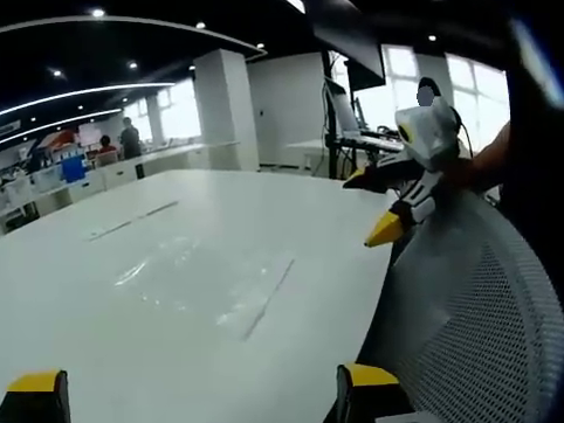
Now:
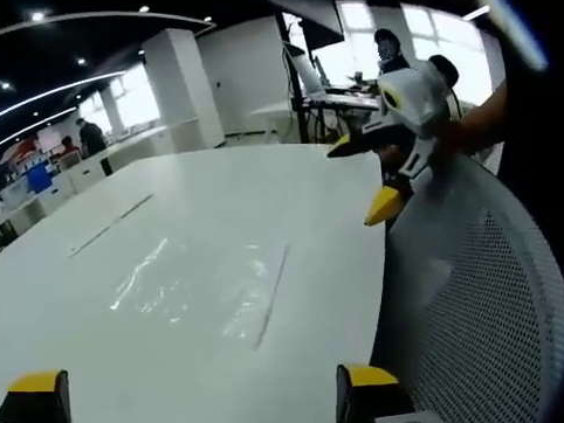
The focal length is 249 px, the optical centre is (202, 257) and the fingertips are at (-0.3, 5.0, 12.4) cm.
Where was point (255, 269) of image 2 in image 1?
[260, 275]
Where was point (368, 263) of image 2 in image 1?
[366, 281]
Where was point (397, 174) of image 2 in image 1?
[400, 202]
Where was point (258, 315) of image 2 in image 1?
[253, 312]
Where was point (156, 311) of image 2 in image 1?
[160, 300]
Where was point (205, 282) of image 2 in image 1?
[211, 280]
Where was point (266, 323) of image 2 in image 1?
[258, 319]
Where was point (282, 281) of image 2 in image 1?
[282, 287]
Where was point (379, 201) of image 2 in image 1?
[380, 224]
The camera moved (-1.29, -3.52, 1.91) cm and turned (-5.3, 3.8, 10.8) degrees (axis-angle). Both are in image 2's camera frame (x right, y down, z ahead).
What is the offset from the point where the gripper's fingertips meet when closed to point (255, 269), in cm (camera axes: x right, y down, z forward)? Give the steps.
Match in image 1: (260, 275)
Lens distortion: small
With the camera's turn undone = (260, 275) rotated by (5.3, -3.8, -10.8) degrees = (243, 242)
Parallax in y = 242 - 269 = -27 px
Pixels from centre = 242 - 257 = -15 px
Depth = (focal length · move down - pixels from centre · move ahead) / parallax = (249 · (-3.52) - (-15) · 1.91) / (-27) = (-876.48 - (-28.65)) / (-27) = -847.83 / (-27) = 31.4 cm
Right of the camera = (x - centre x) · depth / focal length = (255 - 202) · 31.4 / 249 = 6.7 cm
Down from the camera = (y - centre y) · depth / focal length = (269 - 257) · 31.4 / 249 = 1.5 cm
Offset = (right, down, depth) - fingertips = (6.7, 1.5, 31.4) - (-0.3, 5.0, 12.4) = (7.0, -3.5, 19.0) cm
Between the fingers? no
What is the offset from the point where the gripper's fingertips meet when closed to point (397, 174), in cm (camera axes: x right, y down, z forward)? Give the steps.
Match in image 1: (400, 202)
Lens distortion: too large to triangulate
Depth ≈ 19.3 cm
Right of the camera ≈ 20.7 cm
Down from the camera ≈ -8.8 cm
Offset = (right, down, depth) - fingertips = (20.7, -8.8, 19.3) - (-0.3, 5.0, 12.4) = (21.0, -13.8, 6.9) cm
Between the fingers? no
